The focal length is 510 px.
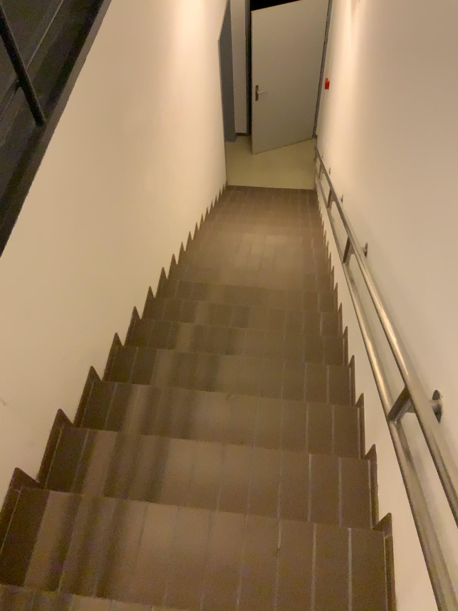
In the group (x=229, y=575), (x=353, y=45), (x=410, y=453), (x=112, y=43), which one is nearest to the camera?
(x=410, y=453)

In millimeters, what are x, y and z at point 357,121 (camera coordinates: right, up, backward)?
(756, 1033, -2969)

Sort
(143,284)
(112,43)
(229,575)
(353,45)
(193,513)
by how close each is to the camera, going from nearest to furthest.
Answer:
(229,575), (193,513), (112,43), (143,284), (353,45)

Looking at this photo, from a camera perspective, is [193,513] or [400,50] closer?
[193,513]

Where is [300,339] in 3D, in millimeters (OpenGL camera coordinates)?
(396, -216, -2783)

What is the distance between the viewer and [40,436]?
1.77 m

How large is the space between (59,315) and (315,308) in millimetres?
1740

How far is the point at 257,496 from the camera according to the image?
1.77 m

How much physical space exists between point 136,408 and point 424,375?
128 cm

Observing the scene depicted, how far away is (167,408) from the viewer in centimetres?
222

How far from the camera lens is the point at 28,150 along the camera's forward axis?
1659 millimetres

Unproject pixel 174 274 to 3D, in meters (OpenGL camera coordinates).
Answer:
(-0.38, 0.18, -3.64)

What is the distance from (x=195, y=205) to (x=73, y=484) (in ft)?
10.5

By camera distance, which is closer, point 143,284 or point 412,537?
point 412,537

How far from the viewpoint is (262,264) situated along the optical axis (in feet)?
12.8

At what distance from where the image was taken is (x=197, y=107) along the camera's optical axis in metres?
4.47

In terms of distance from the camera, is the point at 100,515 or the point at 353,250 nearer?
the point at 100,515

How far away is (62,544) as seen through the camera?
1.56m

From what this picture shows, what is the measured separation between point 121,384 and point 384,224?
4.37ft

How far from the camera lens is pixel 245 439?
203cm

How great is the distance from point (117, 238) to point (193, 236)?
197cm

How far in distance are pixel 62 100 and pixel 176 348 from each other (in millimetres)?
1363

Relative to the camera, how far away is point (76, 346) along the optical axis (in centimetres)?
205
